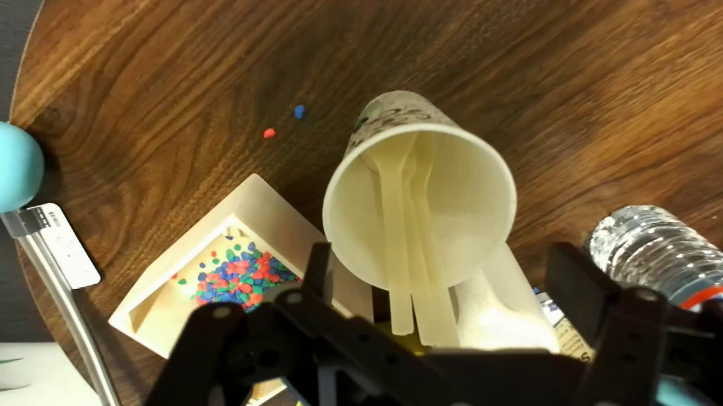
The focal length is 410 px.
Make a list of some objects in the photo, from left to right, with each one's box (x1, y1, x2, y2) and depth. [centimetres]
1. turquoise ball: [0, 122, 45, 213]; 26.4 cm
2. metal rod: [15, 233, 121, 406]; 31.9 cm
3. white tag: [29, 203, 101, 289]; 31.9 cm
4. wooden tray: [109, 174, 373, 401]; 31.7 cm
5. white paper cup: [323, 91, 516, 289]; 21.5 cm
6. white plastic spoon: [363, 134, 416, 335]; 24.2 cm
7. white plastic spoon: [403, 151, 439, 346]; 19.8 cm
8. white plastic spoon: [411, 134, 459, 347]; 19.6 cm
9. clear plastic bottle: [588, 205, 723, 311]; 28.3 cm

